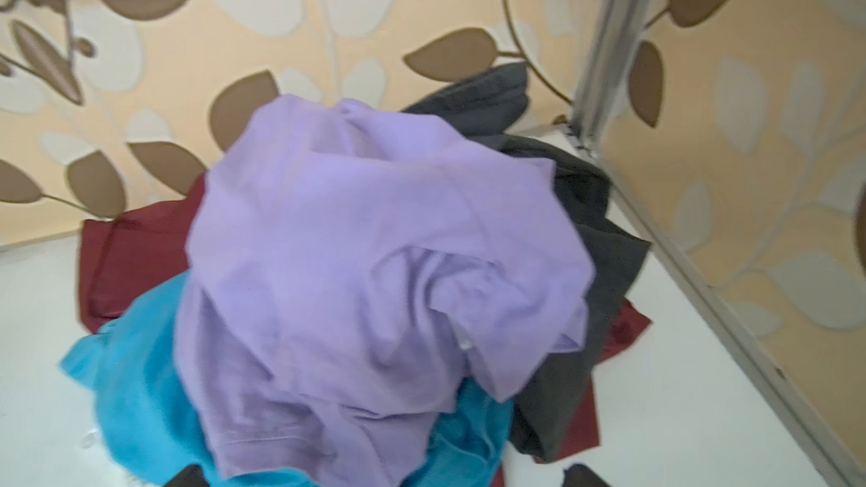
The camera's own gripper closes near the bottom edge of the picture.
how far r the fingers from the lilac garment near <361, 279>
9.6cm

